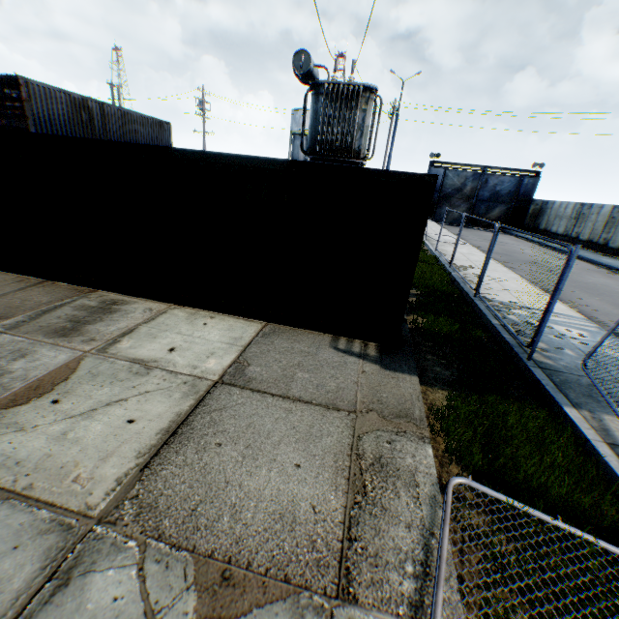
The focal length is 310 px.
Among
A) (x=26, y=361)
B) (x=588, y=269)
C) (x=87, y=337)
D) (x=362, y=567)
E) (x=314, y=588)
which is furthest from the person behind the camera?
(x=588, y=269)

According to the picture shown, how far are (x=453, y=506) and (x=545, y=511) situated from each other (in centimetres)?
80

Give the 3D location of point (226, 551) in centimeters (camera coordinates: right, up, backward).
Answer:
(-65, -189, -242)

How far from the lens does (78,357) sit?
452 centimetres

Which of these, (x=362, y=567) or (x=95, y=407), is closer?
(x=362, y=567)

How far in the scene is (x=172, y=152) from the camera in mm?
5484

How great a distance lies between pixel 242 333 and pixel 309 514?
3.51 m

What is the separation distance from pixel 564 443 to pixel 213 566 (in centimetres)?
426

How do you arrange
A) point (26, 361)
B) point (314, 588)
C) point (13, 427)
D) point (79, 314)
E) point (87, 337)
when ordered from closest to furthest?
point (314, 588), point (13, 427), point (26, 361), point (87, 337), point (79, 314)

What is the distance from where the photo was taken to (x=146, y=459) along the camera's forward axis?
10.1ft

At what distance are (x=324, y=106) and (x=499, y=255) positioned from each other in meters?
13.1

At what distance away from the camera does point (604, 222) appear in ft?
76.6

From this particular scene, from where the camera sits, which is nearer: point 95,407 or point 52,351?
point 95,407

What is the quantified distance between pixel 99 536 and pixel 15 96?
22.8 metres

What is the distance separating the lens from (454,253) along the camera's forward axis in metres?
12.5

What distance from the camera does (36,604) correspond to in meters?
2.02

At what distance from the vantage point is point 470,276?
11.9 m

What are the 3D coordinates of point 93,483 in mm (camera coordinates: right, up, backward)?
(-1963, -1577, -2811)

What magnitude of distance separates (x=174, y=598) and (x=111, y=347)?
374 centimetres

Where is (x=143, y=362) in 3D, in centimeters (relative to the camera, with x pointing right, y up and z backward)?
(-246, -78, -458)

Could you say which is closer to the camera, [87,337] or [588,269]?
[87,337]

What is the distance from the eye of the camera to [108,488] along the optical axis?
2.78 m

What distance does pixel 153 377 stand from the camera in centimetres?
428
